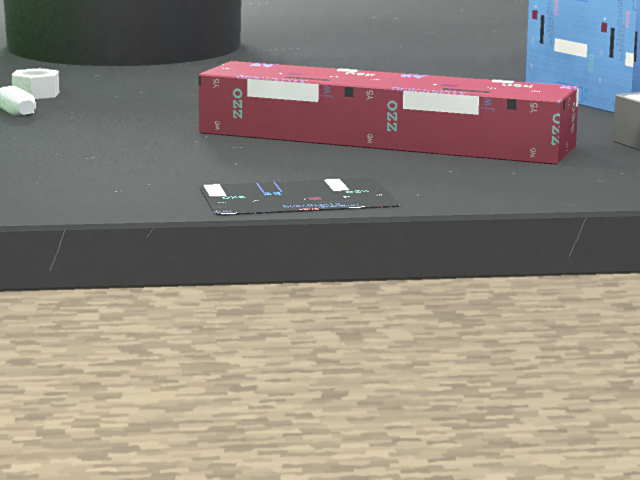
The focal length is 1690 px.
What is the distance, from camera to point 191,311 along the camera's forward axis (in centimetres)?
349.0

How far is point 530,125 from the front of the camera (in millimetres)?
853

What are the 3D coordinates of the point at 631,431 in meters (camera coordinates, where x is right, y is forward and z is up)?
(0.532, 2.880, -0.327)

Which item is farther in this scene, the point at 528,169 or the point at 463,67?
the point at 463,67

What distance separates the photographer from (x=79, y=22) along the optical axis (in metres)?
1.114

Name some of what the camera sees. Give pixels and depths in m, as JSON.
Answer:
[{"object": "plug", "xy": [16, 101], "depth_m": 0.953}, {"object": "box", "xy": [390, 111], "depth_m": 0.878}]

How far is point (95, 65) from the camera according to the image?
1.121 meters

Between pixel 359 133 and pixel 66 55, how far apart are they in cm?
31.1

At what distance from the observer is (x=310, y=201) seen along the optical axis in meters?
0.777

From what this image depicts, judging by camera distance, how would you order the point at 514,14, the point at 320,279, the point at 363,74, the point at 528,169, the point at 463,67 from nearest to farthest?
the point at 320,279 < the point at 528,169 < the point at 363,74 < the point at 463,67 < the point at 514,14

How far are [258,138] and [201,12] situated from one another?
0.250 meters

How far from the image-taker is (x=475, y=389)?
3.067 meters

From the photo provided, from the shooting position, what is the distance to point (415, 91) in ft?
2.855

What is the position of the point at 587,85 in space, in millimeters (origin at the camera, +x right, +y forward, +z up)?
(158, 995, 91)

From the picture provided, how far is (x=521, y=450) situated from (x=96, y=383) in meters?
0.802

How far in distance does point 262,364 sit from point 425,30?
1958 mm

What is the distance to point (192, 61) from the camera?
1.139m

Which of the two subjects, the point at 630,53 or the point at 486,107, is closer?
the point at 486,107
